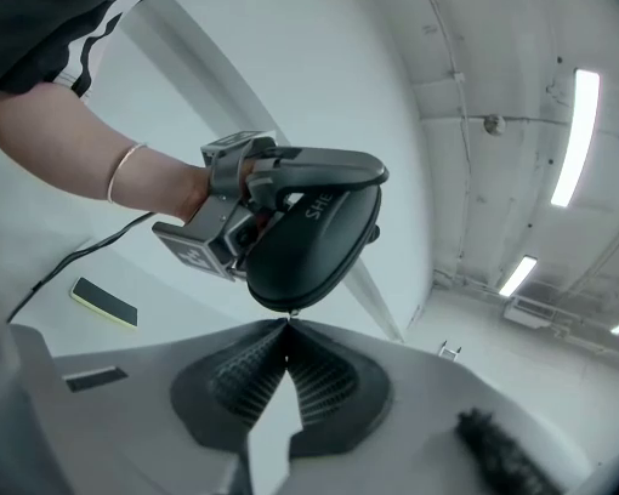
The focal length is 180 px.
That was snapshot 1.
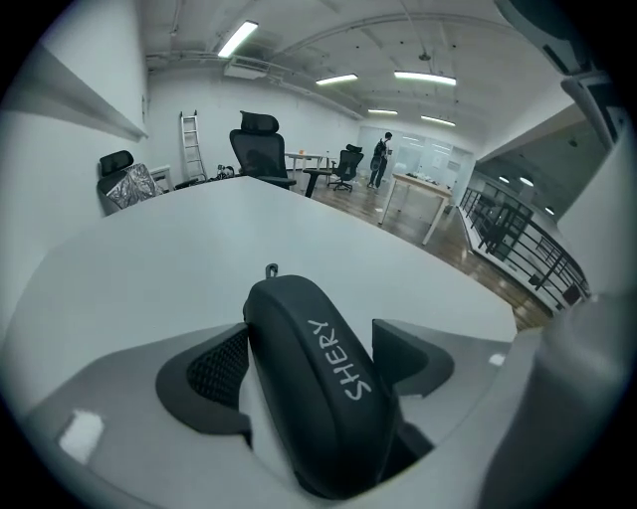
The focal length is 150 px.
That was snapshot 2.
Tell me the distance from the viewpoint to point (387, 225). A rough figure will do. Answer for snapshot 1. 1.4 m
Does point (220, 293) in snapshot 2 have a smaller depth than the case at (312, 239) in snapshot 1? no
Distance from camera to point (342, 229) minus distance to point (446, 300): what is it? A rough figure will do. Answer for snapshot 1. -3.7 m
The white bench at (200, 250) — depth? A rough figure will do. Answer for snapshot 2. 0.2 m
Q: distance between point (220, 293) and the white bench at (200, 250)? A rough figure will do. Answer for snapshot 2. 0.1 m
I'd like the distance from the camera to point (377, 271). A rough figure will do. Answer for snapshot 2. 0.2 m
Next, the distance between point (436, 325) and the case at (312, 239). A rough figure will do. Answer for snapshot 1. 5.0 m
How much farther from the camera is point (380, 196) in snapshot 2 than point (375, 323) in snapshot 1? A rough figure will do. 1.3 m
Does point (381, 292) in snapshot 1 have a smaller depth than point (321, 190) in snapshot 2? yes
